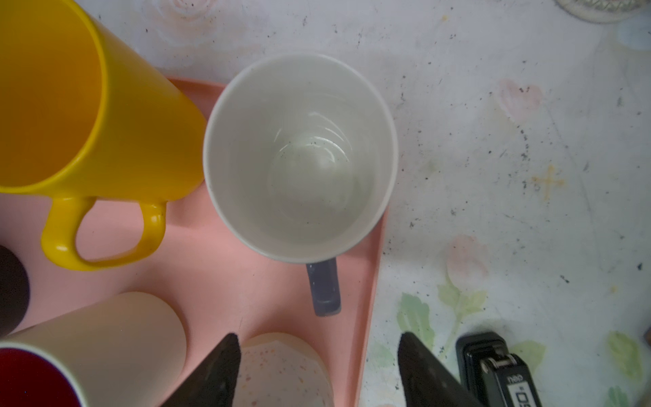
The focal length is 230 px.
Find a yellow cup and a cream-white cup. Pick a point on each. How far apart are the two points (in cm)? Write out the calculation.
Yellow cup: at (102, 129), depth ≈ 9.1 cm
Cream-white cup: at (301, 140), depth ≈ 17.7 cm
Gap across the image ≈ 7.6 cm
Depth gap = 17.7 - 9.1 = 8.6 cm
Distance = √(gap across the image² + depth gap²) = √(7.6² + 8.6²) = 11.5 cm
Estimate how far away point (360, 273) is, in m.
0.184
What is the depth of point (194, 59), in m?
0.192
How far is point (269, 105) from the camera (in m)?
0.119
